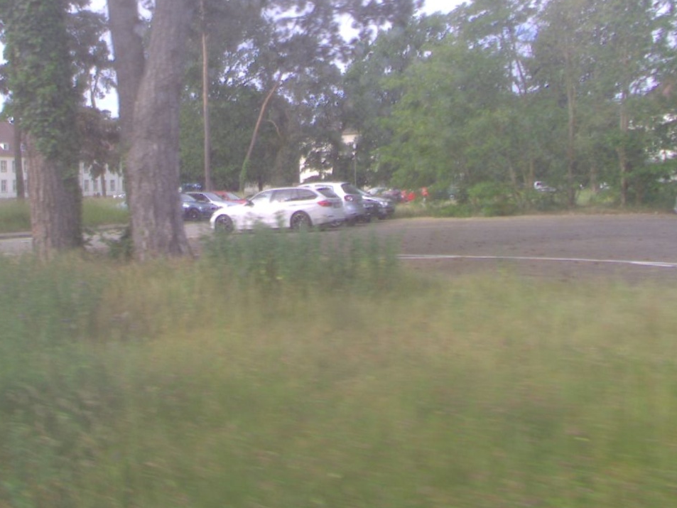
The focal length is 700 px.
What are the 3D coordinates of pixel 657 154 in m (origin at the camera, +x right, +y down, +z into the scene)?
(11.83, -3.68, 28.61)

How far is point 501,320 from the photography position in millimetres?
5990

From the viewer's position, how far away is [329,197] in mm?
22120

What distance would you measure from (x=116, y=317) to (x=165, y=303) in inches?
21.0

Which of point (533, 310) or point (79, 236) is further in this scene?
point (79, 236)

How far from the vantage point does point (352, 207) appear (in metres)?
24.4

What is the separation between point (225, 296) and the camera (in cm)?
663

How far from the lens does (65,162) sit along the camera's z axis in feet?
29.3

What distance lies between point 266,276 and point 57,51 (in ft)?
14.8

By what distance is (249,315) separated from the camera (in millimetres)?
6188

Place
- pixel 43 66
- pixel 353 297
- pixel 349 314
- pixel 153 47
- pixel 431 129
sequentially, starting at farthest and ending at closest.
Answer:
1. pixel 431 129
2. pixel 153 47
3. pixel 43 66
4. pixel 353 297
5. pixel 349 314

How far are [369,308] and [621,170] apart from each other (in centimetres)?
2373

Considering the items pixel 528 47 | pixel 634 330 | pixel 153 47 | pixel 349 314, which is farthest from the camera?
pixel 528 47

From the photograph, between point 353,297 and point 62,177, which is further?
point 62,177

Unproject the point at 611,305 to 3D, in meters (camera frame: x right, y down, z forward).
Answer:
(2.22, 0.40, 6.30)

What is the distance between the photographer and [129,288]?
6956 mm

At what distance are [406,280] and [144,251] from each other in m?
3.67

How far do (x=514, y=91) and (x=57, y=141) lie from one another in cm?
2418

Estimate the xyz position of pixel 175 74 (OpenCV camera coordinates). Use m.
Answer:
(-2.26, -2.39, 9.35)

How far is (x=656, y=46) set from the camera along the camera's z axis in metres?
25.3

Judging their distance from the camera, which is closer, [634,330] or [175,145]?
[634,330]

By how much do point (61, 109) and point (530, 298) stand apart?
6.11m

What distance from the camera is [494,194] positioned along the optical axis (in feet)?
91.1
